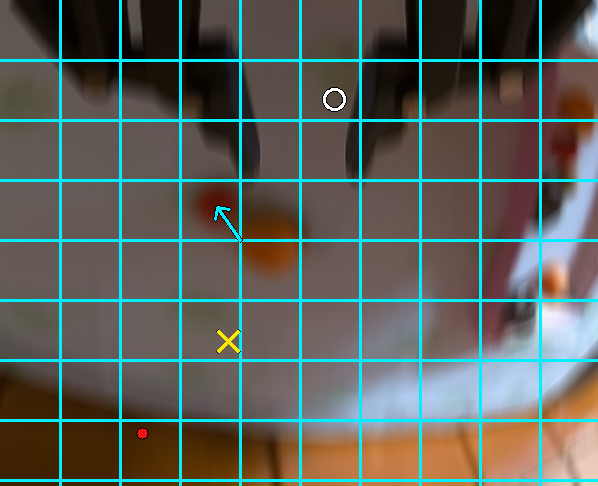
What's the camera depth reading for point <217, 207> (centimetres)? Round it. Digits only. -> 20
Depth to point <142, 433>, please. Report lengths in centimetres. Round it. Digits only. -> 32
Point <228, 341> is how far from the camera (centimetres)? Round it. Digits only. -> 28
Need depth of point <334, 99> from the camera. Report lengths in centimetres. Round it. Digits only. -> 19
